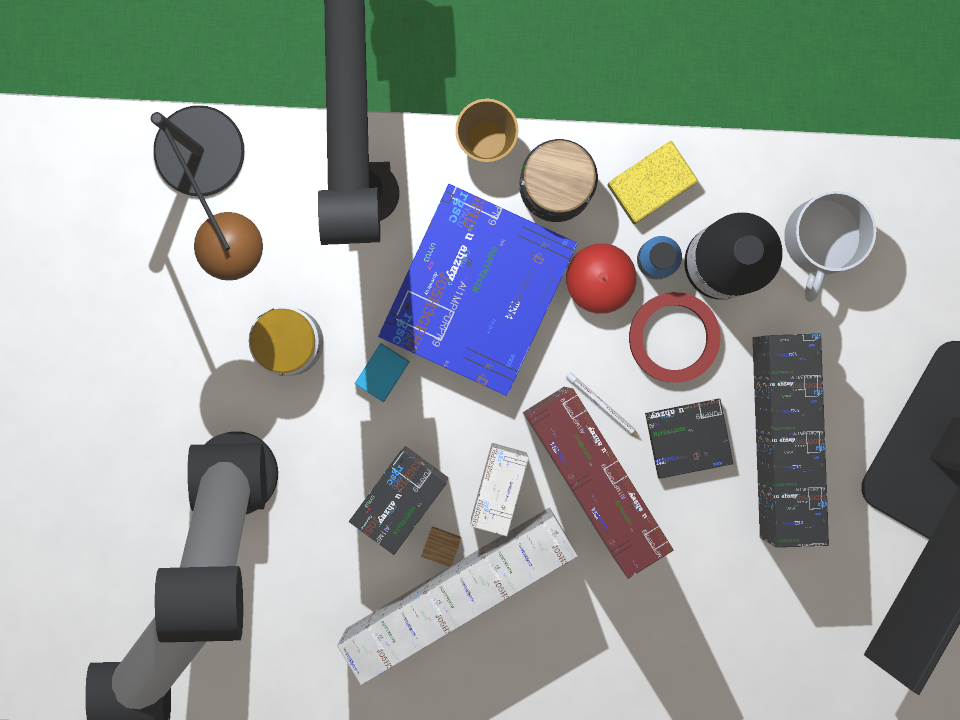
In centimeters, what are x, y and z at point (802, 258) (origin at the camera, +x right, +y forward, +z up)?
(36.8, 288.4, 11.6)

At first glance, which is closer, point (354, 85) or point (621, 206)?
point (354, 85)

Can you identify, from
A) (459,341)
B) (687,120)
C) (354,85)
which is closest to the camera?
(354,85)

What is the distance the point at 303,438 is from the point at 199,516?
0.972 feet

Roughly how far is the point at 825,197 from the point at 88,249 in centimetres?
86.1

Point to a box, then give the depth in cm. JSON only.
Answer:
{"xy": [598, 481], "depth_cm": 265.4}

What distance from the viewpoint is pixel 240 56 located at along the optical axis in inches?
151.20

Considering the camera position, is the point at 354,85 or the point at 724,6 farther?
the point at 724,6

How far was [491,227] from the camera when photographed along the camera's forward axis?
9.529ft

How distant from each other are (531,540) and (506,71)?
4.064 ft

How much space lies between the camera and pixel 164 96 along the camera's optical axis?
12.600ft

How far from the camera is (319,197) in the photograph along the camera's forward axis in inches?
96.13

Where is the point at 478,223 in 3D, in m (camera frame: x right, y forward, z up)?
(-0.002, 2.905, 0.157)

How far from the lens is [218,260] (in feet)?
8.432

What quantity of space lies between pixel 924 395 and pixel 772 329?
19.3cm

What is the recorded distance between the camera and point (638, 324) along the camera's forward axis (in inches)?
115.79

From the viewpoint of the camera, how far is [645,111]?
3.839 metres

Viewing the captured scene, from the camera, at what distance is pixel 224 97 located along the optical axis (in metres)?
3.840
